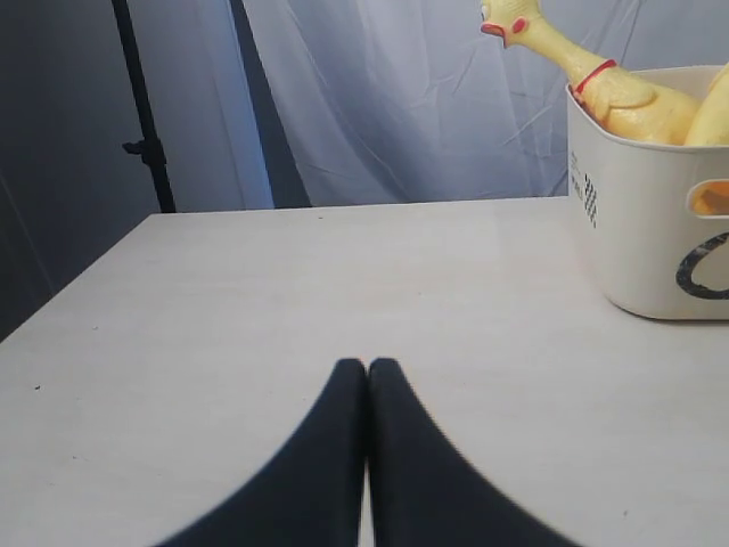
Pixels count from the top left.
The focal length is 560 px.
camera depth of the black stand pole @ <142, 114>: 82.9 cm
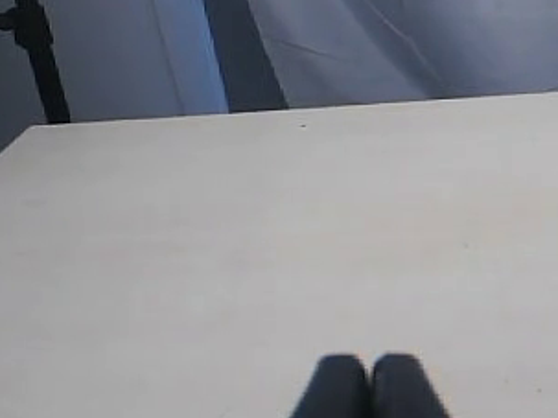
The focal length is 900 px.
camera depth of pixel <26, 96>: 105.0 cm
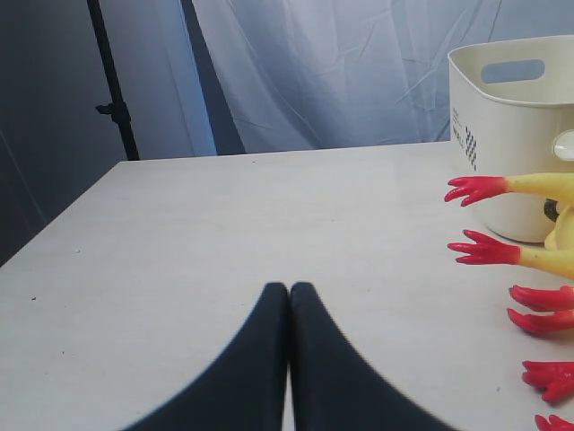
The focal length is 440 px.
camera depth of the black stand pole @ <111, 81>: 83.4 cm
